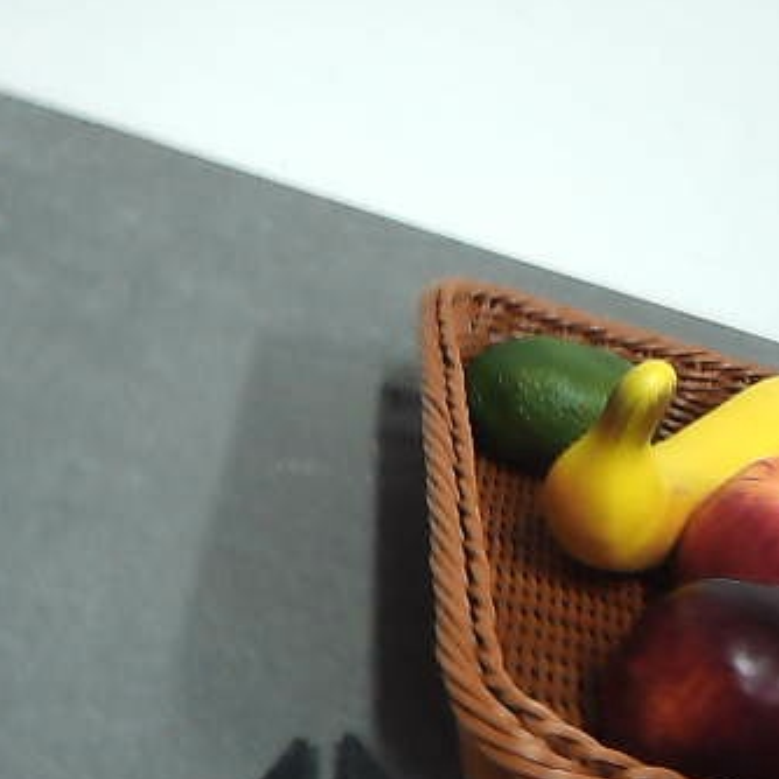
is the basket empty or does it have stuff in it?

It has several pieces of produce in it.

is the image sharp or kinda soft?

A bit soft and grainy

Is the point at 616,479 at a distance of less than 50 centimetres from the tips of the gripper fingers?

yes

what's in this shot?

A brown woven basket on a grey surface, holding a green avocado, something yellow and reddish fruit, with dark gripper tips at the bottom edge.

